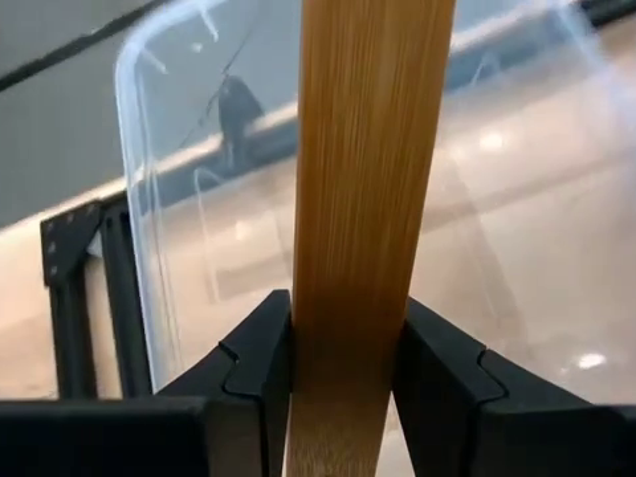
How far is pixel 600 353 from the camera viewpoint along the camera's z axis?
26.2 cm

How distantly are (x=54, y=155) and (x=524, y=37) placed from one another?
1.719 meters

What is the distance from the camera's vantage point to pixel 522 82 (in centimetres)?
31.7

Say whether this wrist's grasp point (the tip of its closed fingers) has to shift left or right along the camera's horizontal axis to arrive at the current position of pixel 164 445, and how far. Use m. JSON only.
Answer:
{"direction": "left", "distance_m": 0.017}

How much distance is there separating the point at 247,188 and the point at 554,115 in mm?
230

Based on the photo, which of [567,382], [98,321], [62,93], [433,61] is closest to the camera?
[433,61]

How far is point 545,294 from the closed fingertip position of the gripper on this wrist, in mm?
219

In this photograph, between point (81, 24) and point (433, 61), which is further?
point (81, 24)

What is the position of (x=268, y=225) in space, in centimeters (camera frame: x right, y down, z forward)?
(-3.9, -1.0, 33.4)

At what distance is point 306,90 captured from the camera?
0.211 feet

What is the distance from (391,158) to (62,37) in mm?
2168

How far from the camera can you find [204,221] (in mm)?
348

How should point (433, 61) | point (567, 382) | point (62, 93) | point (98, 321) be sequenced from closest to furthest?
point (433, 61)
point (567, 382)
point (98, 321)
point (62, 93)

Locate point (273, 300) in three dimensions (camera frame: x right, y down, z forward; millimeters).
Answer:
(-10, 14, 97)

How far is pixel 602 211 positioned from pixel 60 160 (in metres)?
1.753

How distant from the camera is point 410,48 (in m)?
0.062

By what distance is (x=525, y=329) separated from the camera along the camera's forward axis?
275 mm

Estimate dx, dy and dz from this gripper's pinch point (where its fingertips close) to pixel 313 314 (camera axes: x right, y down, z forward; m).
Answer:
(-0.005, -0.006, -0.029)

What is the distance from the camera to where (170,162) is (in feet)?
1.157

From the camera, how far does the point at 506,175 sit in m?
0.303

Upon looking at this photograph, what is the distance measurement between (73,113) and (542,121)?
1.762m

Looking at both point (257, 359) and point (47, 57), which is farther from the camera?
point (47, 57)

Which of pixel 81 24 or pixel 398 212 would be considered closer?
pixel 398 212

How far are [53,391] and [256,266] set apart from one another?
0.599 ft

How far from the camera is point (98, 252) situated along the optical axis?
0.339 metres

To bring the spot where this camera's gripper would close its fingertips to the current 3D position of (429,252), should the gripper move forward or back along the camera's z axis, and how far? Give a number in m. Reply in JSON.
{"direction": "forward", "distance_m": 0.191}

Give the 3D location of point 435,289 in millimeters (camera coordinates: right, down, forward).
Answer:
(79, 35, 294)
